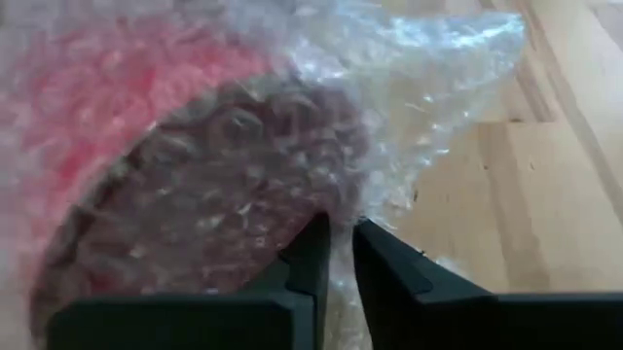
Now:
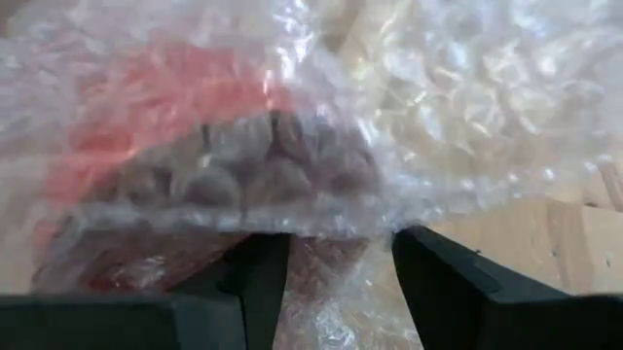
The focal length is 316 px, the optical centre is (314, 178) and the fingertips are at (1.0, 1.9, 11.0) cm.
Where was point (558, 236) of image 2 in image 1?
[487, 152]
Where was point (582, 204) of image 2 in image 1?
[507, 121]
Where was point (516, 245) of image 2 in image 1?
[451, 166]
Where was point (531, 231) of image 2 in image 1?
[464, 151]
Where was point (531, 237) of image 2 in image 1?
[464, 156]
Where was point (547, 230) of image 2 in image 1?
[478, 149]
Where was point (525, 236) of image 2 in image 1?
[460, 156]
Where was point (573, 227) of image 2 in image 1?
[500, 141]
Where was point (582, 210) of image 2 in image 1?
[507, 127]
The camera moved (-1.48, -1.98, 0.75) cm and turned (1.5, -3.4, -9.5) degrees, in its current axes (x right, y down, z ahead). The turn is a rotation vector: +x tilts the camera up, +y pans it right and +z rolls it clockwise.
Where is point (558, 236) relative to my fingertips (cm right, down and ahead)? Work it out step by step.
Same point in image 1: (487, 152)
Lens distortion: small
Without the rotation = (487, 152) rotated by (-1.5, 3.4, 9.5) degrees = (513, 191)
Shift in x = 513 - 558 = -45 px
Pixels from centre = 513 - 314 = 199 px
Depth = (focal length * move right - pixels from centre * move ahead) / shift = (316 * (-1.48) - 199 * 0.75) / (-45) = (-467.68 - 149.25) / (-45) = -616.93 / (-45) = 13.7 cm
Right of the camera = (x - centre x) * depth / focal length = (558 - 314) * 13.7 / 316 = 10.6 cm
Down from the camera = (y - centre y) * depth / focal length = (236 - 178) * 13.7 / 316 = 2.5 cm
From the fingertips = (right, down, depth) - fingertips = (10.6, 2.5, 13.7) - (1.0, 1.9, 11.0) = (9.6, 0.6, 2.7) cm
Would the fingertips close on that exact spot? no
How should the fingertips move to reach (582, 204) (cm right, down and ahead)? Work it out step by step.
Same point in image 1: (507, 121)
Lens distortion: small
Without the rotation = (507, 121) rotated by (-1.5, 3.4, 9.5) degrees = (539, 163)
Shift in x = 539 - 582 = -43 px
Pixels from centre = 539 - 314 = 225 px
Depth = (focal length * move right - pixels from centre * move ahead) / shift = (316 * (-1.48) - 225 * 0.75) / (-43) = (-467.68 - 168.75) / (-43) = -636.43 / (-43) = 14.8 cm
Right of the camera: about 12.8 cm
Down from the camera: about 1.2 cm
From the fingertips = (right, down, depth) - fingertips = (12.8, 1.2, 14.8) - (1.0, 1.9, 11.0) = (11.8, -0.7, 3.8) cm
Would the fingertips close on that exact spot? no
